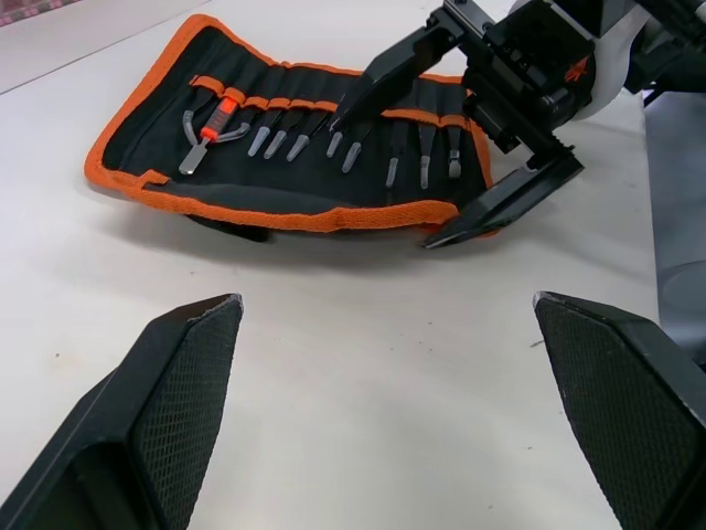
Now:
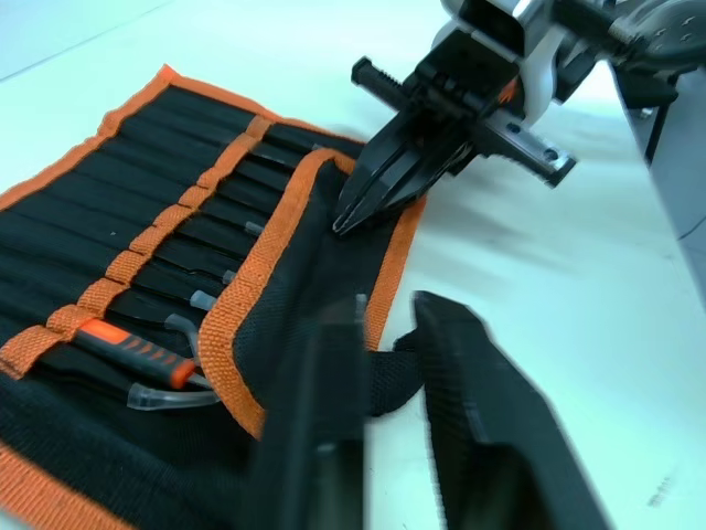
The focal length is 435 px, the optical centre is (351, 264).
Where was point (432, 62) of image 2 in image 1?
moved
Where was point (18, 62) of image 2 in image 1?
[104, 39]
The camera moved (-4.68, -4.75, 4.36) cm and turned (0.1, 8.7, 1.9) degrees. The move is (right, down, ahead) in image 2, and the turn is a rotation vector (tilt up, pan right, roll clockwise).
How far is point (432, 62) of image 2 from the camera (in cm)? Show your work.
In image 1: it moved, so can't triangulate
Estimated depth ≈ 19.8 cm
